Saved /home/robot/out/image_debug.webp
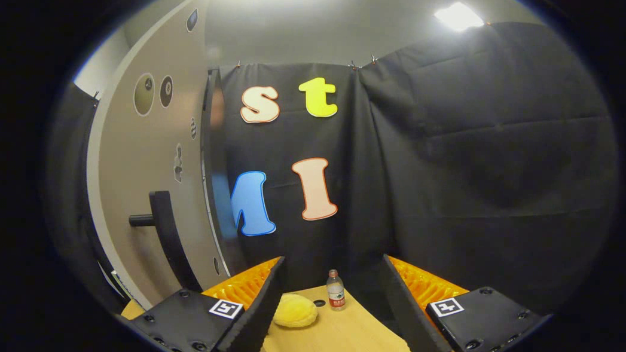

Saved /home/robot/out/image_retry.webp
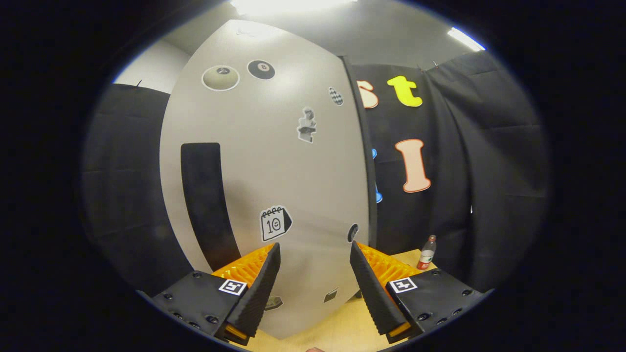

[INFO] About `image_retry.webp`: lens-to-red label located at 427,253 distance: 440 millimetres
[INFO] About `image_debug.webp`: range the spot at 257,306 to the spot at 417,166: 755 millimetres
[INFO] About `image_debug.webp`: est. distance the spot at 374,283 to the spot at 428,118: 877 millimetres
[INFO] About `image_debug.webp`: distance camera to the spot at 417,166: 681 millimetres
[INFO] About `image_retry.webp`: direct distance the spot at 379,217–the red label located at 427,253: 312 millimetres
